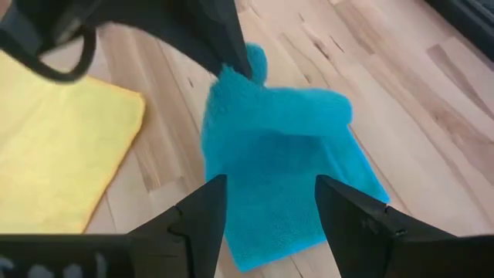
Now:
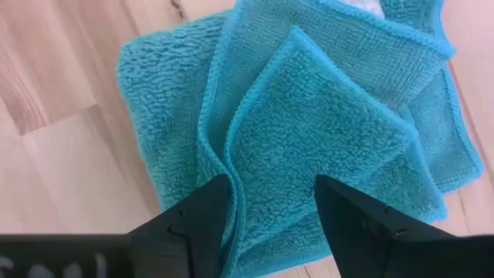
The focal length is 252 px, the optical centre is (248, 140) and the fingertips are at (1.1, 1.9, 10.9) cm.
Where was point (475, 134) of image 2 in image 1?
[383, 176]
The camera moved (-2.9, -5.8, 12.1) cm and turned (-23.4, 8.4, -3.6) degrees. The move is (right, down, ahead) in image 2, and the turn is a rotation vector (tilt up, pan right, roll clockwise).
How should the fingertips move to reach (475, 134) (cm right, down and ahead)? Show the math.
In image 1: (383, 176)
Lens distortion: small
Without the rotation = (383, 176) rotated by (23.4, -8.4, 3.6) degrees = (341, 79)
Shift in x = 341 − 475 = -134 px
Pixels from centre = 341 − 248 = 93 px
Depth = (focal length × move right − pixels from centre × move ahead) / shift = (252 × (-2.9) − 93 × 12.1) / (-134) = (-730.8 − 1125.3) / (-134) = -1856.1 / (-134) = 13.9 cm
Right of the camera ≈ 12.8 cm
Down from the camera ≈ -0.3 cm
From the fingertips = (right, down, depth) − fingertips = (12.8, -0.3, 13.9) − (1.1, 1.9, 10.9) = (11.7, -2.2, 3.0) cm
Would the fingertips close on that exact spot? no
